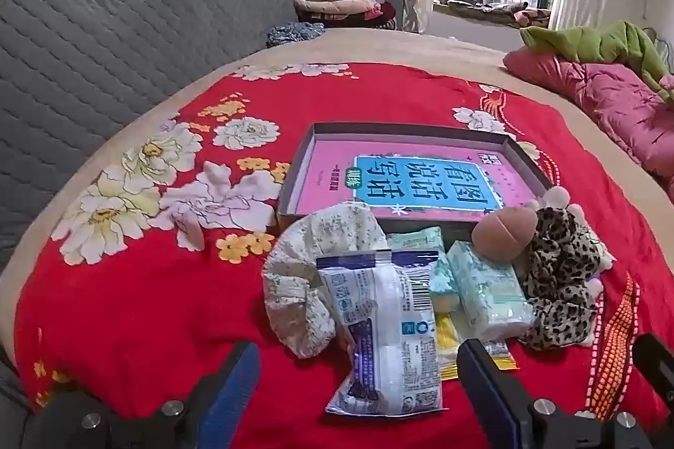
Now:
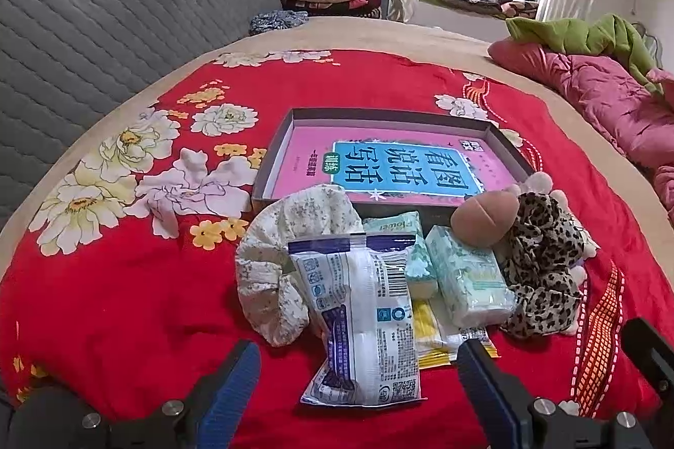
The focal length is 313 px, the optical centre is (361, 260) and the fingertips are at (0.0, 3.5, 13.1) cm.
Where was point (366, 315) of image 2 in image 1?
[391, 329]
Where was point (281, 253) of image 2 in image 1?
[308, 268]
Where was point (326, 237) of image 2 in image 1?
[352, 253]
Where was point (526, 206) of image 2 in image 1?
[544, 221]
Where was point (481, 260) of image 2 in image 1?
[501, 274]
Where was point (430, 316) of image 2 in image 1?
[452, 329]
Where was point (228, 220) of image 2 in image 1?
[254, 234]
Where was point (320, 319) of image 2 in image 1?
[346, 332]
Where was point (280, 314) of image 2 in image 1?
[308, 327]
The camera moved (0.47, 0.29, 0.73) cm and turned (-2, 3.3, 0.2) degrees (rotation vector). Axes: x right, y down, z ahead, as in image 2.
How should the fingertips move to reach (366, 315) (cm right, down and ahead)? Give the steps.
Same point in image 1: (391, 329)
Lens distortion: small
With the camera's turn undone = (391, 329) rotated by (2, -3.3, -0.2) degrees = (373, 317)
Shift in x = 373 - 366 = 7 px, too small to triangulate
Depth by eye ≈ 17.5 cm
Right of the camera = (x - centre x) * depth / focal length = (366 - 361) * 17.5 / 313 = 0.3 cm
Down from the camera = (y - centre y) * depth / focal length = (315 - 260) * 17.5 / 313 = 3.1 cm
Offset = (right, down, depth) - fingertips = (0.3, 3.1, 17.5) - (0.0, 3.5, 13.1) = (0.3, -0.4, 4.4) cm
Between the fingers? no
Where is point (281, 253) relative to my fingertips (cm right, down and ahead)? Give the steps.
Same point in image 1: (308, 268)
Lens distortion: small
With the camera's turn undone = (308, 268) rotated by (2, -3.3, -0.2) degrees = (289, 257)
Shift in x = 289 - 281 = 8 px, too small to triangulate
Depth by eye ≈ 18.6 cm
Right of the camera = (x - centre x) * depth / focal length = (281 - 361) * 18.6 / 313 = -4.8 cm
Down from the camera = (y - centre y) * depth / focal length = (253 - 260) * 18.6 / 313 = -0.4 cm
Offset = (right, down, depth) - fingertips = (-4.8, -0.4, 18.6) - (0.0, 3.5, 13.1) = (-4.8, -3.9, 5.5) cm
Between the fingers? no
